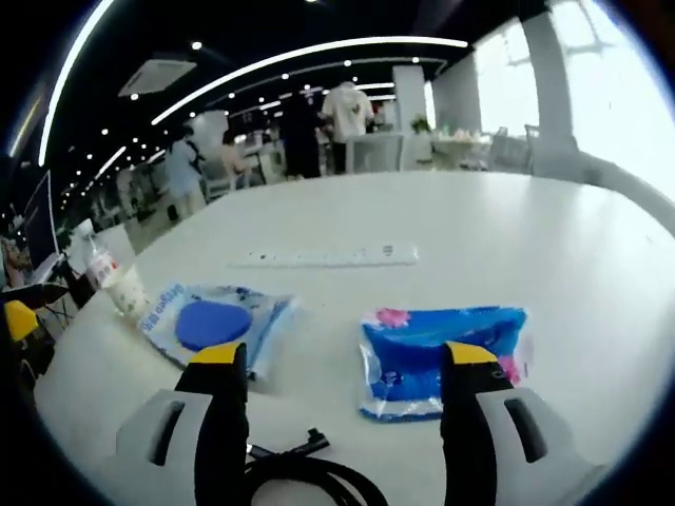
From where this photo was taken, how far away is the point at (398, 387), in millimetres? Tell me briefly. 138 millimetres.
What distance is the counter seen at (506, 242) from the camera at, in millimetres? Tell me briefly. 286 millimetres.
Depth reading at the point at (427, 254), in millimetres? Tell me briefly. 294 millimetres from the camera.
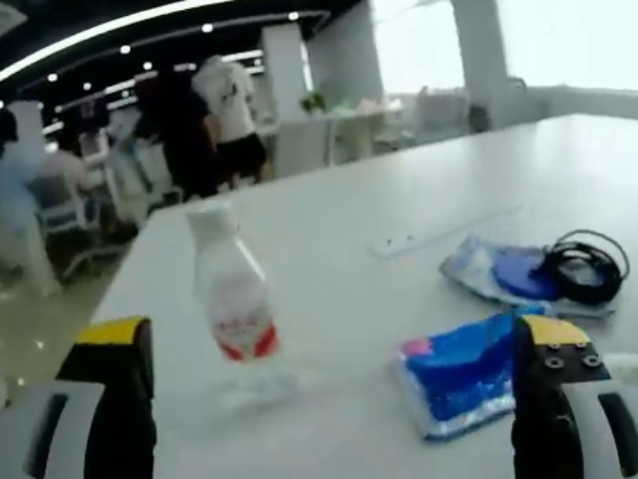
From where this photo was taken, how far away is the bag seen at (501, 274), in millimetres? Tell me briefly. 313 millimetres.
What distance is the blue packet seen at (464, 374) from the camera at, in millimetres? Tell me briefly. 203 millimetres.
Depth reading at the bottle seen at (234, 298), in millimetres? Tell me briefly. 193 millimetres from the camera.
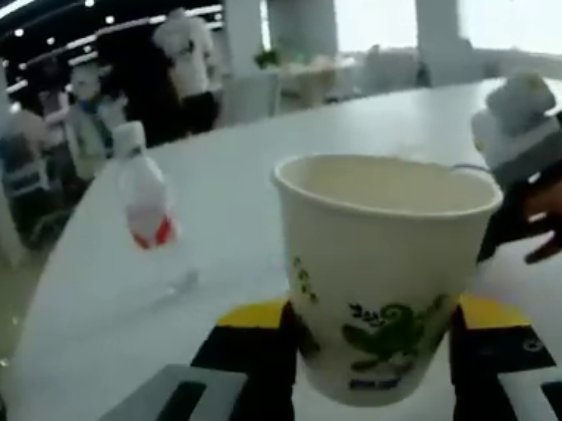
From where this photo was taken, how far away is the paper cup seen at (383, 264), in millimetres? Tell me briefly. 69 millimetres.
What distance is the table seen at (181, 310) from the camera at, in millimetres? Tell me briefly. 295 millimetres.
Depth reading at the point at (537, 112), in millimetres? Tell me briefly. 144 millimetres from the camera.
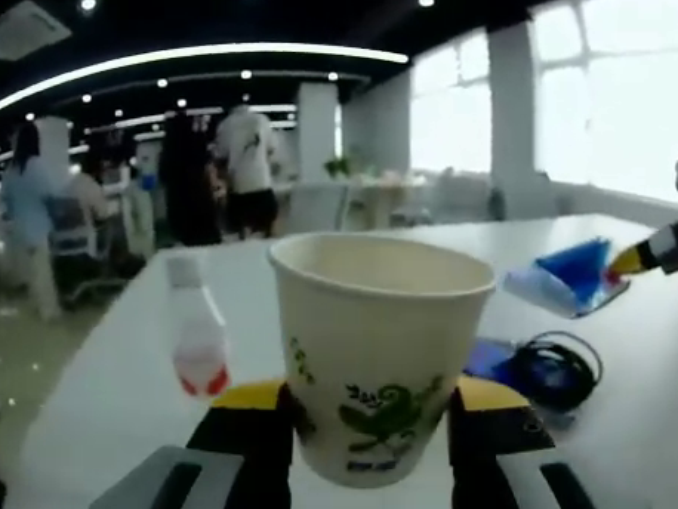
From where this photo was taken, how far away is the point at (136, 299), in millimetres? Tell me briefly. 531 millimetres.
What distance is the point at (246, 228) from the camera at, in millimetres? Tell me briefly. 2519 millimetres.
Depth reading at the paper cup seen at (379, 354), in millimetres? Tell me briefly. 71 millimetres from the camera.
